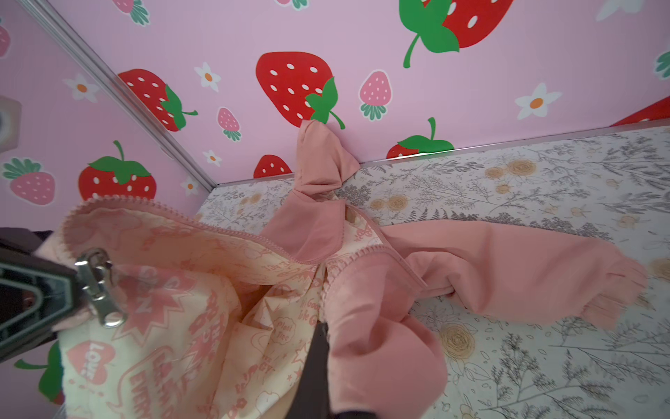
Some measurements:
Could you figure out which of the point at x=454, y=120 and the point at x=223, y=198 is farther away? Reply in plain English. Farther: the point at x=223, y=198
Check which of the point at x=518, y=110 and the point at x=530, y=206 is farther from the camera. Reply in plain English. It would be the point at x=518, y=110.
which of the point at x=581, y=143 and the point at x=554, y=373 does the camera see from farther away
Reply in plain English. The point at x=581, y=143 is further.
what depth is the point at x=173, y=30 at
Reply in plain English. 50.3 cm, roughly.
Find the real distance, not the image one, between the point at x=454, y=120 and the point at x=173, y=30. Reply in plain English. I'd say 61.9 cm.
